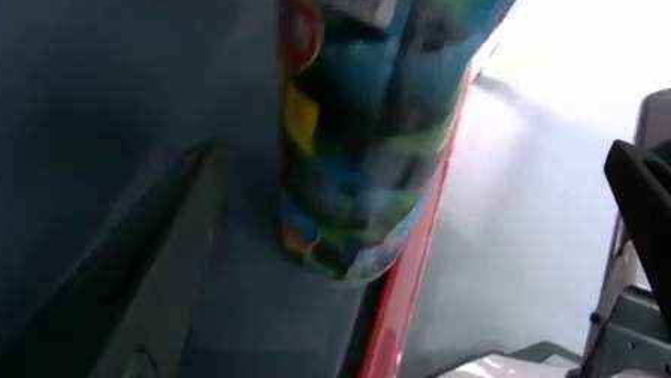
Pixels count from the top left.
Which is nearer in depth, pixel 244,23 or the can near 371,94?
The can near 371,94
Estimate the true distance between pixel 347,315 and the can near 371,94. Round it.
6 inches
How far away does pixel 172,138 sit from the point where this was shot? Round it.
11 inches
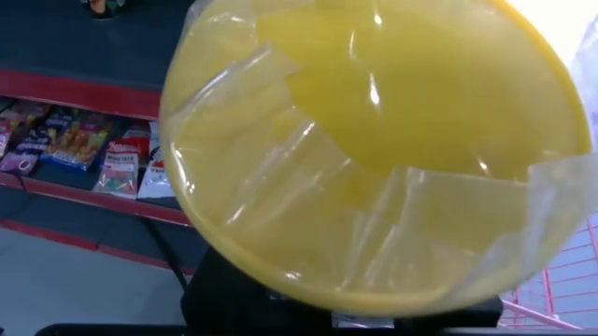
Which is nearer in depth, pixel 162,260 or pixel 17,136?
Pixel 17,136
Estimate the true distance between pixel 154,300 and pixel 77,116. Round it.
27 inches
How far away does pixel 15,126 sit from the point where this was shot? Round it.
36 inches
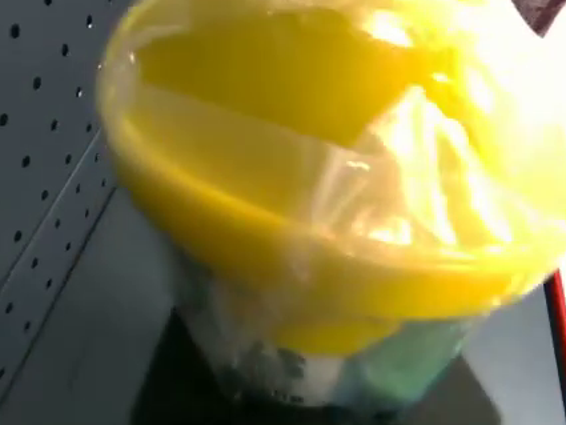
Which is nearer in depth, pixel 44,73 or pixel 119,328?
Pixel 44,73
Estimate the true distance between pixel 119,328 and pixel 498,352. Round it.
8 inches
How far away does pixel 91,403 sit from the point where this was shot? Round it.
8 inches
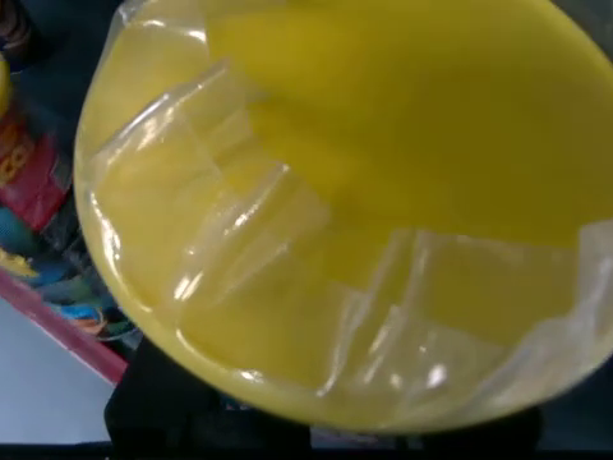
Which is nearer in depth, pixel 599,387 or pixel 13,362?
Pixel 599,387
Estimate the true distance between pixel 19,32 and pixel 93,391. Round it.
38 inches
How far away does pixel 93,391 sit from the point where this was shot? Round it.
43 inches
